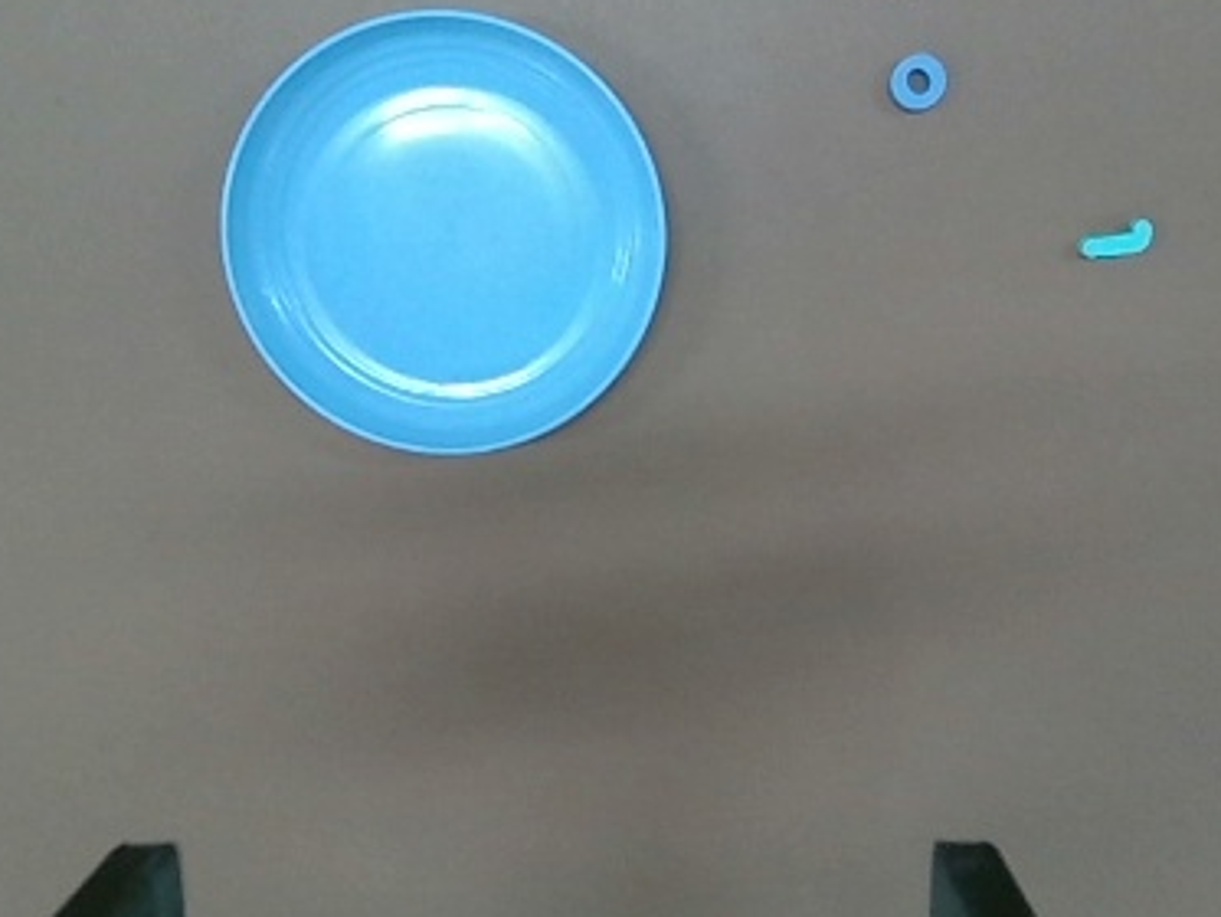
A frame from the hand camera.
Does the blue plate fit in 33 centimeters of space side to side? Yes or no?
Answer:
Yes
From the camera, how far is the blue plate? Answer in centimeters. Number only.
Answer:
58
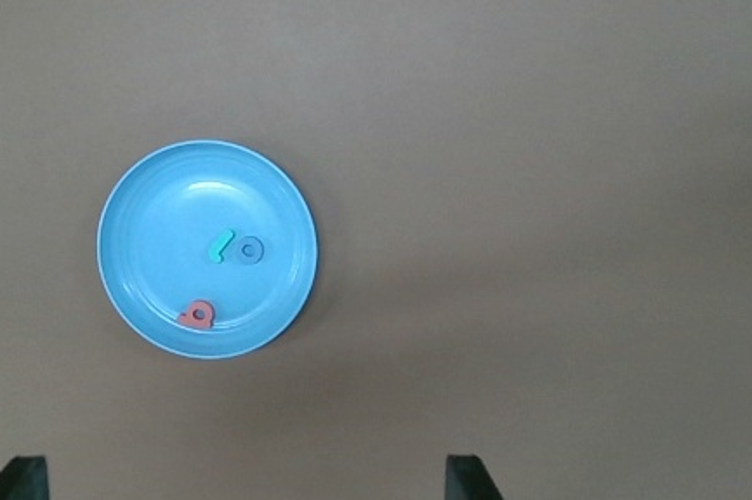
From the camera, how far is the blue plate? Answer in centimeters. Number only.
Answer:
61
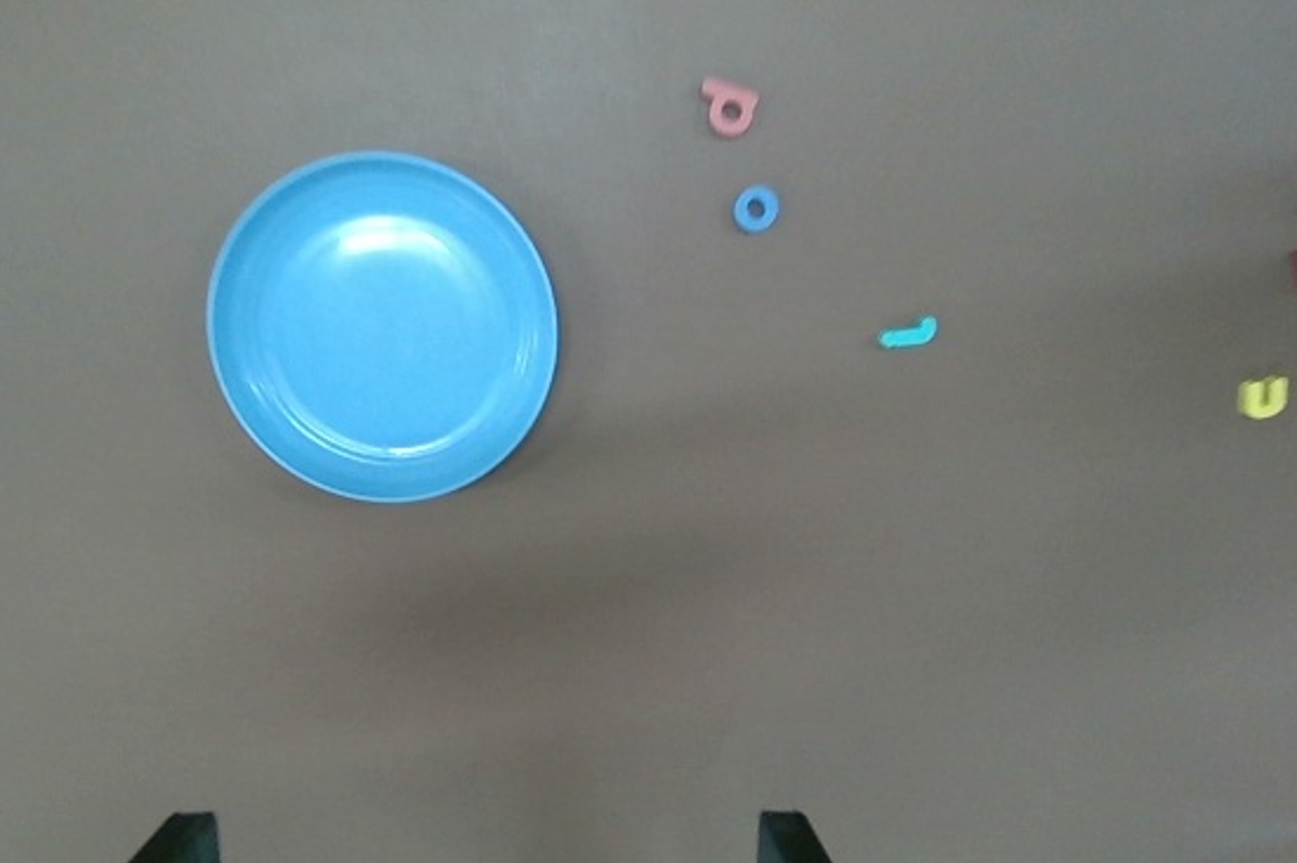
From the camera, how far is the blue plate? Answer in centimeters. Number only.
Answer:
53
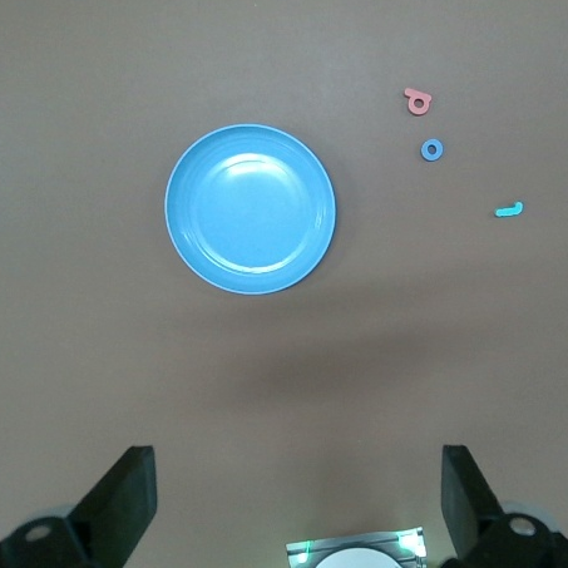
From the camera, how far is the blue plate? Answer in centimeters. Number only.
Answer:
58
